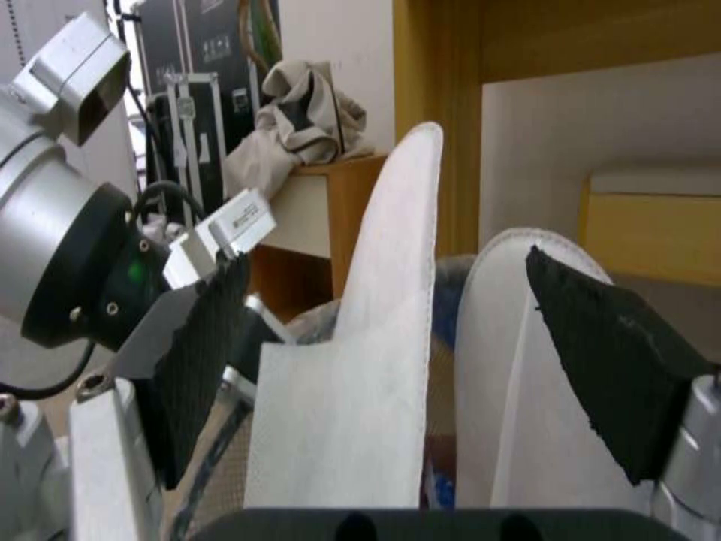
The distance between the lens and pixel 534,85 is 89.7 centimeters.
The distance between the lens and pixel 194,36 is 245.1 centimeters.
Measured from the camera, pixel 457,276 is 23.8 centimeters away.
From the look of it, pixel 341,239 is 79.4 centimeters from the camera.
The estimated distance from pixel 424,54 to pixel 194,36 is 234.8 centimeters.
Pixel 424,54 sits 67.7 centimeters from the camera.
Pixel 591,38 sits 81.0 centimeters from the camera.
Relative to the camera, pixel 251,84 sits at a depth of 224.0 centimeters.
